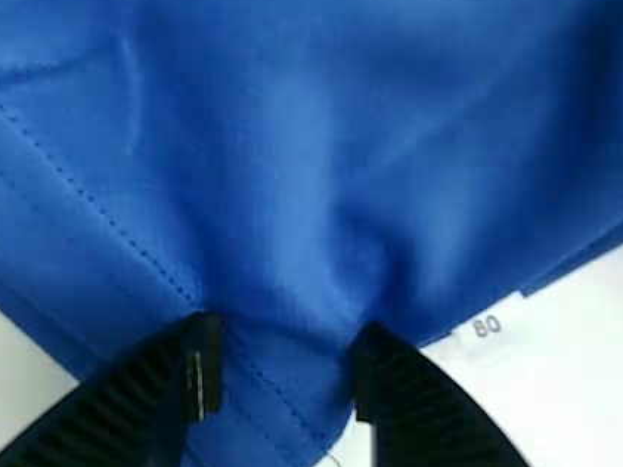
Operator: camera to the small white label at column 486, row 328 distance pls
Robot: 131 millimeters
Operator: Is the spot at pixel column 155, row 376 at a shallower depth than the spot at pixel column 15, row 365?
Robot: yes
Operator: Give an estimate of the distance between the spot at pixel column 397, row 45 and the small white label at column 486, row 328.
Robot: 57 millimeters
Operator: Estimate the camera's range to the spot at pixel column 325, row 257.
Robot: 124 millimeters
